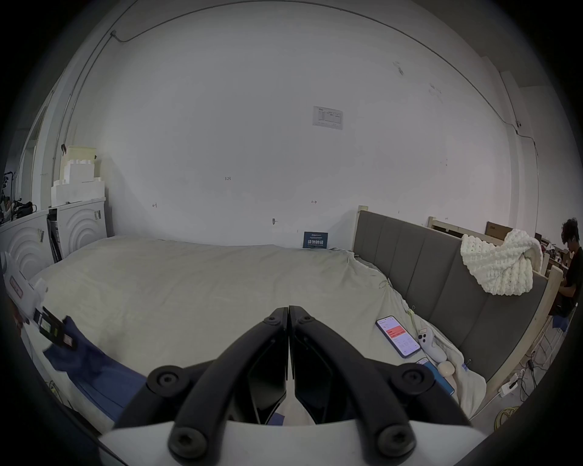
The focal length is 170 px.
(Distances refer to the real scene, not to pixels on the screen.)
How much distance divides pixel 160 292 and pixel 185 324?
217mm

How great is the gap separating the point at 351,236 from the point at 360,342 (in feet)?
3.157

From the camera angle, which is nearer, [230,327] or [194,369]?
[194,369]

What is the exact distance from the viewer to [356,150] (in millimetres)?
1128

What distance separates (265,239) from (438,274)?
1049 millimetres

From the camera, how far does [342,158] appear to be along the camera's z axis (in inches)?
44.68

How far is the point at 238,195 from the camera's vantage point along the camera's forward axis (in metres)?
1.141

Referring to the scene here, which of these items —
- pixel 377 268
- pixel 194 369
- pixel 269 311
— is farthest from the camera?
pixel 377 268

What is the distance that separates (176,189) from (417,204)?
2.005m

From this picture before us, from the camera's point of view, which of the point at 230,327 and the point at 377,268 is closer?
the point at 230,327

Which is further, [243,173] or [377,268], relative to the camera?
[243,173]

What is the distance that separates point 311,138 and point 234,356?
126.4cm

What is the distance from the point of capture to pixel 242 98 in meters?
0.966

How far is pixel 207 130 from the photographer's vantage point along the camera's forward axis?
1.004m

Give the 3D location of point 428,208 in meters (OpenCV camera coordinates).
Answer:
(1.295, -0.233, 1.286)

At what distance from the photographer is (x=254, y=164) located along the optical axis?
1101 millimetres

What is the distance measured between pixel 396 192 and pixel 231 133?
1349 millimetres

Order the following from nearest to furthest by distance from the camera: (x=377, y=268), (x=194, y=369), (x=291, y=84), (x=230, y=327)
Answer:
(x=194, y=369) < (x=230, y=327) < (x=377, y=268) < (x=291, y=84)

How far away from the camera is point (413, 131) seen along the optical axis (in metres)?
1.102

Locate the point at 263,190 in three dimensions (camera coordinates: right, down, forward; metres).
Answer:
(-0.193, -0.296, 1.148)

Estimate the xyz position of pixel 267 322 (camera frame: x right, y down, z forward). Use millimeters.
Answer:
(-13, 47, 83)

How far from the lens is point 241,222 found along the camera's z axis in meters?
1.183

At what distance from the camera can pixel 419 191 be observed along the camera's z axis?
1.240 metres
